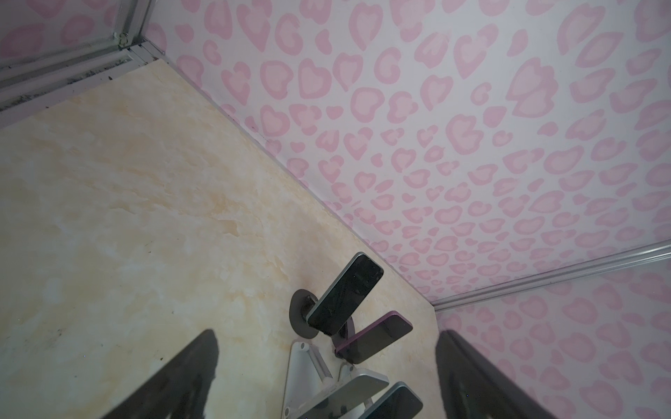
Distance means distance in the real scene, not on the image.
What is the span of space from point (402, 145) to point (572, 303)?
71.4cm

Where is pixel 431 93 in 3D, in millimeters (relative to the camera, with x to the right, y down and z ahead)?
(214, -223, 480)

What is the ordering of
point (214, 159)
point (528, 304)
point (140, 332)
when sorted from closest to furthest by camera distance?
point (140, 332), point (214, 159), point (528, 304)

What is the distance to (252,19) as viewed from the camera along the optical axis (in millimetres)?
433

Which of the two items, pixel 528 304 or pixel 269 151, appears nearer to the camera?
pixel 269 151

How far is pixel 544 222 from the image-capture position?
651mm

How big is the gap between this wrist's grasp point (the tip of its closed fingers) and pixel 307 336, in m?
0.39

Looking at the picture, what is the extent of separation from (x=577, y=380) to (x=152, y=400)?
0.99 m

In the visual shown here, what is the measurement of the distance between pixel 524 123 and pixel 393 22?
0.34 metres

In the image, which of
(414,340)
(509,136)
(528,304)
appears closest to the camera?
(509,136)

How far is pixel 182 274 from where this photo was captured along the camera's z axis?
12.97 inches

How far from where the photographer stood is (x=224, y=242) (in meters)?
0.39

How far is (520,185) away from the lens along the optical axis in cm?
58.9

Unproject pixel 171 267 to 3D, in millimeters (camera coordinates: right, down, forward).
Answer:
(-213, 74, 322)

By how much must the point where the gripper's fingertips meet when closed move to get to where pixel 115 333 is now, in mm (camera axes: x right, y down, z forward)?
(-231, 77, 163)

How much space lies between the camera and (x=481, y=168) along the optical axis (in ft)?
1.88

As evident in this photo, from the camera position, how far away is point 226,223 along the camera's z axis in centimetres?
41.3

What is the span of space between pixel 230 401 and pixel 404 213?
0.57 metres

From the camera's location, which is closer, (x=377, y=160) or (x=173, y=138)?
(x=173, y=138)

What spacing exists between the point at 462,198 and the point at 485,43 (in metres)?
0.34

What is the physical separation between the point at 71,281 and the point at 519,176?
82.9 centimetres

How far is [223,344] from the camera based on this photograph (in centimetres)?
33.0

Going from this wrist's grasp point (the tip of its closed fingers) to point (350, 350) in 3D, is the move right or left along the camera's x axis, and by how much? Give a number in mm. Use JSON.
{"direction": "right", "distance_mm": 46}

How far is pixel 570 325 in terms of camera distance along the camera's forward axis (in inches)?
27.21

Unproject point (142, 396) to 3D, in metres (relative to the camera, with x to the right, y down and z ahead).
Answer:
(-0.049, 0.047, 0.062)

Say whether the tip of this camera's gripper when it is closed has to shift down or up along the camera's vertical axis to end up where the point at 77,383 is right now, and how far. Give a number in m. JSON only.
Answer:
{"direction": "down", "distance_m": 0.106}

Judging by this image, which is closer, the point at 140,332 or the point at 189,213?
the point at 140,332
